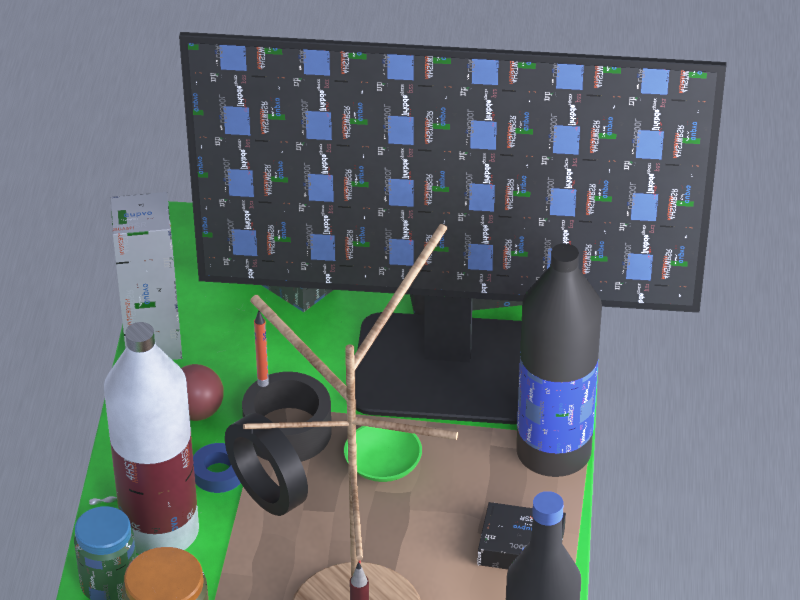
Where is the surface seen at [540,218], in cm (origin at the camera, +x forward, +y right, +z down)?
(285.1, 15.9, -9.2)

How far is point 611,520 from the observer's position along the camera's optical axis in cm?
381.1

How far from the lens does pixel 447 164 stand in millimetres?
2809

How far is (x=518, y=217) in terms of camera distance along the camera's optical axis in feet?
9.361

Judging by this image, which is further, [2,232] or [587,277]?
[2,232]

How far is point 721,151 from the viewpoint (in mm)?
4434

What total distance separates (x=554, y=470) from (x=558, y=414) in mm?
93

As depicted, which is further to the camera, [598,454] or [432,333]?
[598,454]

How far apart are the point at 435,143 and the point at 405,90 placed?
3.14 inches

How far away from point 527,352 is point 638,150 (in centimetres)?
25.5

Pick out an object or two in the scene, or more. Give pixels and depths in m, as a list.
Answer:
- monitor (463, 157): 2.800 m
- bottle (558, 368): 2.788 m

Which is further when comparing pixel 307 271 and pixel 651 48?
pixel 651 48

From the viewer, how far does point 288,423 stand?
250.8 centimetres

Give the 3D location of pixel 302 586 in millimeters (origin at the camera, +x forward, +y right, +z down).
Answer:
(2775, -107, 315)

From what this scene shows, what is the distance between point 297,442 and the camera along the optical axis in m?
2.904

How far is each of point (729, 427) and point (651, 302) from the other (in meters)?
1.068

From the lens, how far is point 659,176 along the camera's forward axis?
279.2 cm

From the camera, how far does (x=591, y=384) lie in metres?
2.832
